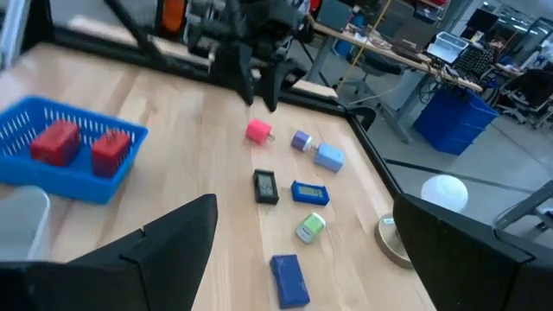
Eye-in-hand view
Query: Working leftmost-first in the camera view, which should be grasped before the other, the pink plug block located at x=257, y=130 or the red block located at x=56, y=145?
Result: the red block
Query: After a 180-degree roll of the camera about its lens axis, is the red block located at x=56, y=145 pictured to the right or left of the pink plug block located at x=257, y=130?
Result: right
